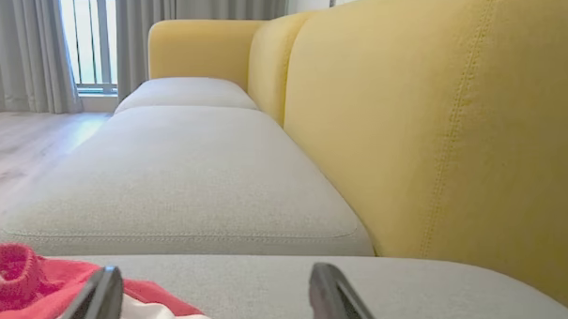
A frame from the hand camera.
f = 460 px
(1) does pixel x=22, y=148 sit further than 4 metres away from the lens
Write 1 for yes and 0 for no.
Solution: 0
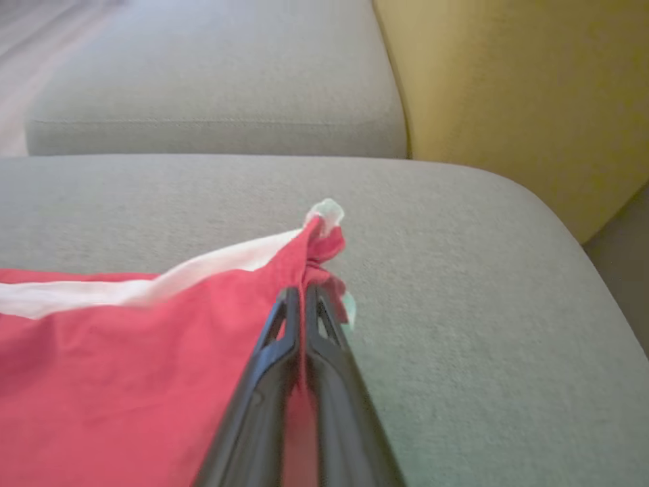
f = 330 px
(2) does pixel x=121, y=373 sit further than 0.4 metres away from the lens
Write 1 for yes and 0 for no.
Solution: 0
